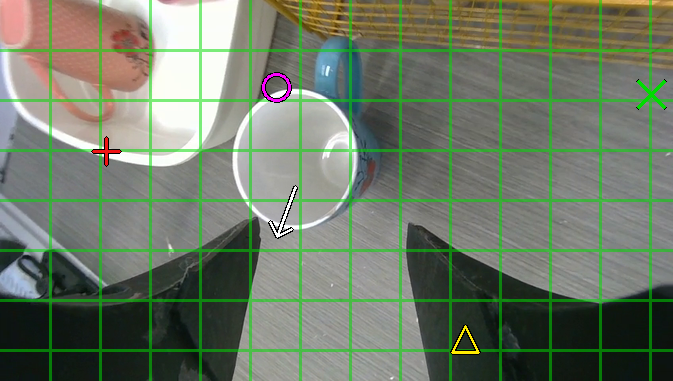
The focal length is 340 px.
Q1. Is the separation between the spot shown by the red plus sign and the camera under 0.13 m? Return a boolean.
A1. false

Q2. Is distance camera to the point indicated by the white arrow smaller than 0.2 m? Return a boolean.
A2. false

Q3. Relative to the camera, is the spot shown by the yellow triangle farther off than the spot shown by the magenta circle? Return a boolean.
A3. false

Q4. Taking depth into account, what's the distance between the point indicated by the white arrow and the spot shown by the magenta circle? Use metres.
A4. 0.140 m

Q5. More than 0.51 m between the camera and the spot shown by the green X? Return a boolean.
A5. false

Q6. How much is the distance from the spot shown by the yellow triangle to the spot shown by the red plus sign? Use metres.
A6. 0.321 m

